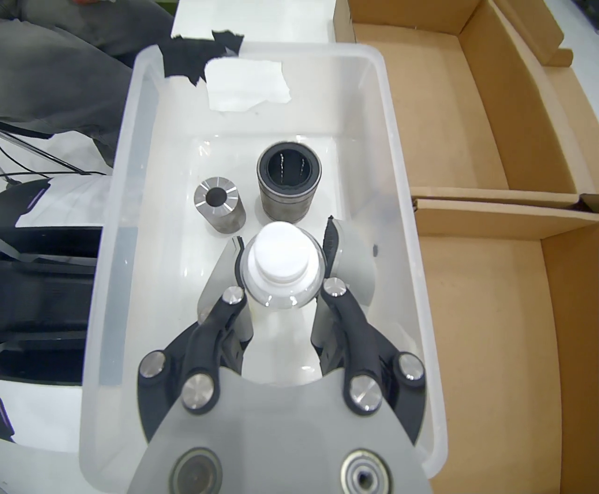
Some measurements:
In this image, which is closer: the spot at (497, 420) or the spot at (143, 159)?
the spot at (143, 159)
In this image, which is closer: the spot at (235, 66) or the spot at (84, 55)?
the spot at (235, 66)
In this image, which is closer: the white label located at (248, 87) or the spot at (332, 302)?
the spot at (332, 302)
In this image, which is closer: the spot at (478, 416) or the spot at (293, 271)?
the spot at (293, 271)
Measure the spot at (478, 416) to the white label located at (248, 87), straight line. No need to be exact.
38 centimeters
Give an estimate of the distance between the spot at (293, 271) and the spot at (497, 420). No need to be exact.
29 centimeters
